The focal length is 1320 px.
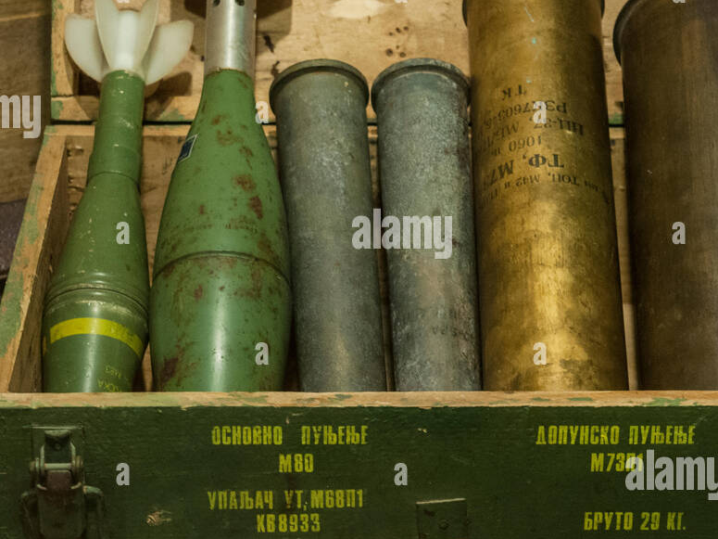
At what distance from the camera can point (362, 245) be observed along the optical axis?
6.42 ft

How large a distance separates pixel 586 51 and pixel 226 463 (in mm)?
883

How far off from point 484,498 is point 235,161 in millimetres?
643

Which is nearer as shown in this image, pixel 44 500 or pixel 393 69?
pixel 44 500

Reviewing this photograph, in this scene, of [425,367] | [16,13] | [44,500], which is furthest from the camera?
[16,13]

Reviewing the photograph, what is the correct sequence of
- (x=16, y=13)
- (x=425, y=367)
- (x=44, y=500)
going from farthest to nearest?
(x=16, y=13)
(x=425, y=367)
(x=44, y=500)

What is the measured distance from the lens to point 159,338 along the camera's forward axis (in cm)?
175

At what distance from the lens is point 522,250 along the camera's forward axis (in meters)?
1.83

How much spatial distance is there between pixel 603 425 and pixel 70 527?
2.09 feet

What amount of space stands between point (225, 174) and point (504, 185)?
1.31 ft

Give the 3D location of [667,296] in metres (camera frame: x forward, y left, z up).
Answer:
(1.83, -0.43, -0.04)

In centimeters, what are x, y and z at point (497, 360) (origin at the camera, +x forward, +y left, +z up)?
(180, -19, -12)

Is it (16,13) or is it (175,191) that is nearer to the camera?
(175,191)

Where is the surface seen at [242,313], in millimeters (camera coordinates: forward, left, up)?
(1733, 153, -57)

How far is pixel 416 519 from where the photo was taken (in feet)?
5.16

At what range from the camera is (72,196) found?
210 centimetres

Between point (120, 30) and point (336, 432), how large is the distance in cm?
91

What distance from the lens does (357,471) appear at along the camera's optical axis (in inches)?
61.3

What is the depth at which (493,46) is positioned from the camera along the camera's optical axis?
6.58ft

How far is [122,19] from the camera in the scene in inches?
84.9

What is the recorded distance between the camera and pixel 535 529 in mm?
1581

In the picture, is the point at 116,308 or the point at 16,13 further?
the point at 16,13

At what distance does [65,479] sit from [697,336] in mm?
847
